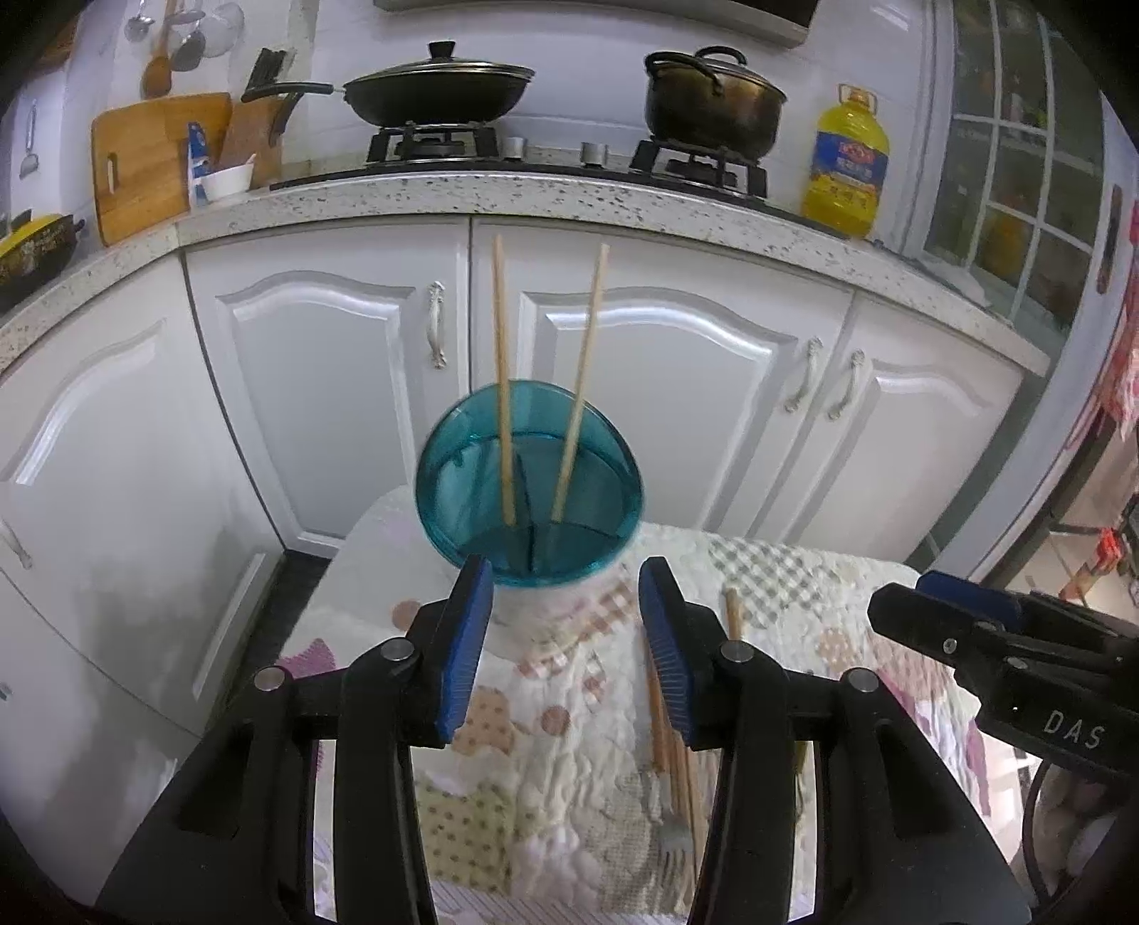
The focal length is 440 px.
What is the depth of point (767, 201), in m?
0.793
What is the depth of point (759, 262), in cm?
39.6
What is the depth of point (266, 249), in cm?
40.0
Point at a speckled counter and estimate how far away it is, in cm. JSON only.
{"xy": [499, 193], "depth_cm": 35.4}
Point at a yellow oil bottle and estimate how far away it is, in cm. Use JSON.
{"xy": [848, 164], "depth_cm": 57.9}
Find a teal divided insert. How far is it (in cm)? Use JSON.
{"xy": [527, 492], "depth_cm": 27.7}
